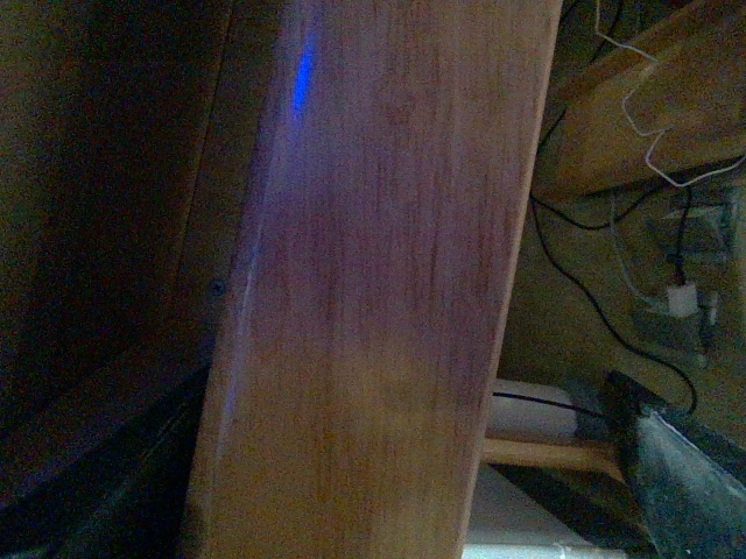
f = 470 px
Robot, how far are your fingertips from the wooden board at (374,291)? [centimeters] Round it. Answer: Roughly 4 cm
